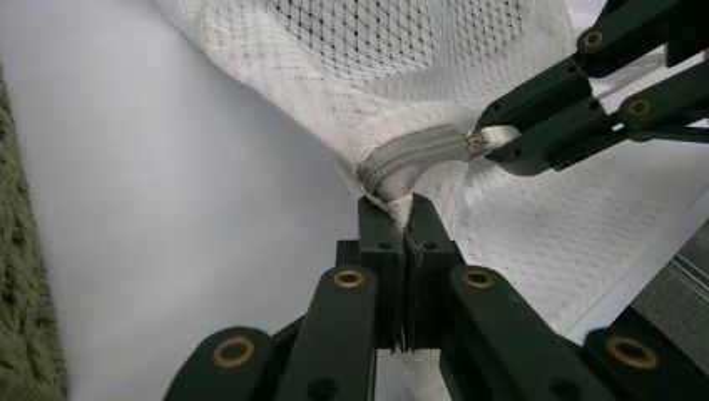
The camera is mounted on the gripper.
is the grey zipper at (418, 154) behind the surface at (632, 273) depth-wise
No
How far off is the surface at (72, 363) from whoever took this picture?
11.0 cm
Range to the surface at (121, 228)?
14.1 cm
